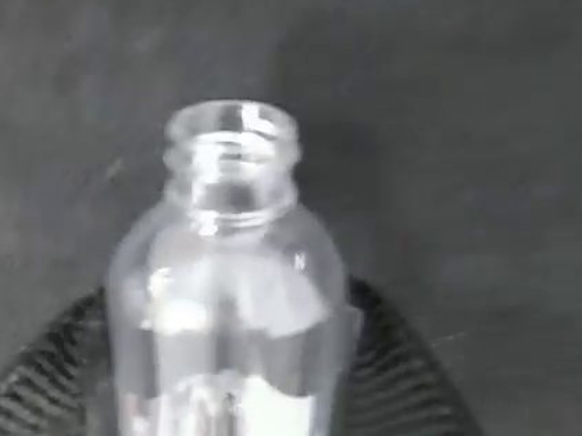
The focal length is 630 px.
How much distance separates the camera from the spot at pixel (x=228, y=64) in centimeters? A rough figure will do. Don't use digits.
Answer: twelve centimetres
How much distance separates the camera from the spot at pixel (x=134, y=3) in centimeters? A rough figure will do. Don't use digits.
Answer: eleven centimetres
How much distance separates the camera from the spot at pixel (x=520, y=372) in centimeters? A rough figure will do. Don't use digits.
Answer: fifteen centimetres
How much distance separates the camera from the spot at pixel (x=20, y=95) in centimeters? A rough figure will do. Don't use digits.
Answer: twelve centimetres
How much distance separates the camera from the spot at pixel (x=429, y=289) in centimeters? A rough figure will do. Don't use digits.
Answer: fourteen centimetres
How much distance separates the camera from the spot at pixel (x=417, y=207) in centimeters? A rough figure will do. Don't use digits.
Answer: thirteen centimetres
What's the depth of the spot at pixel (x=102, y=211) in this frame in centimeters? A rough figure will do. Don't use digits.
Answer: thirteen centimetres
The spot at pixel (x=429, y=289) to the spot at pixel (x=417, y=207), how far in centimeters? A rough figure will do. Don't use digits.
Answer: two centimetres
